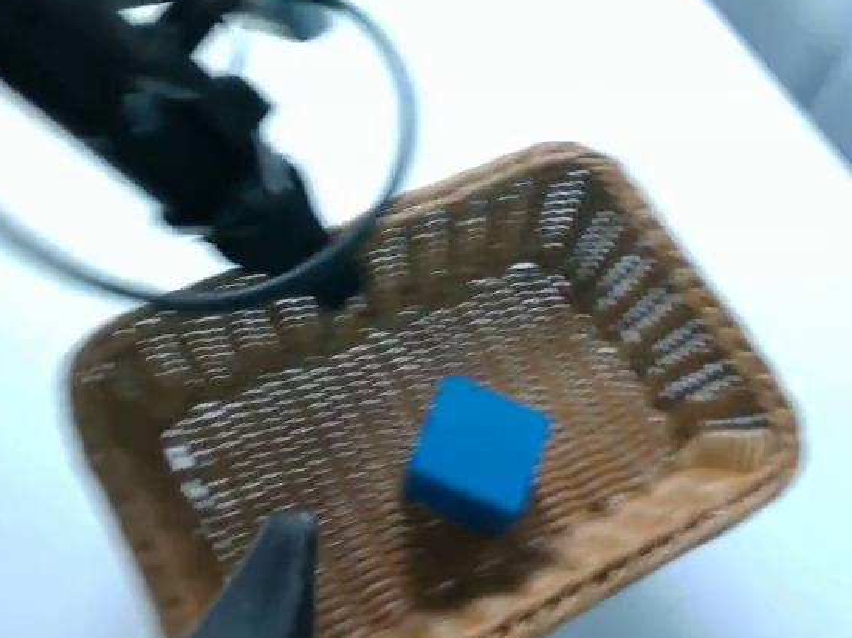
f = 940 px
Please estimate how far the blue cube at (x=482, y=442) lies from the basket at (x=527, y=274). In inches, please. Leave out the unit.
6.4
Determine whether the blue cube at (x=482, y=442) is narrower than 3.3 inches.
Yes
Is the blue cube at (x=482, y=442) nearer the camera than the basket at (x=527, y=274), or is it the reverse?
blue cube
